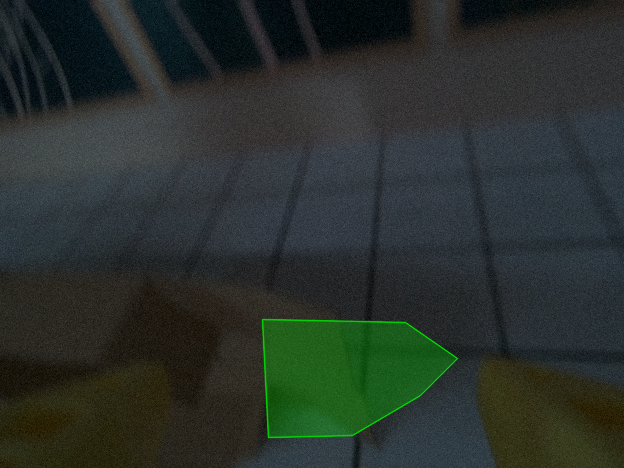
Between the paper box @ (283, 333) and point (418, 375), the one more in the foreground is the paper box @ (283, 333).
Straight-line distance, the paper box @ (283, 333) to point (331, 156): 0.33 m.
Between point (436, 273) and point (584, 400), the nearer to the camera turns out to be point (584, 400).
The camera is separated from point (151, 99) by 0.52 m.
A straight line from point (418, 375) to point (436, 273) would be 0.09 m long.
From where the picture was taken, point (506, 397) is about 0.08 m away.
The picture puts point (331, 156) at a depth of 0.49 m.
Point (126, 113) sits 0.54 m from the camera.
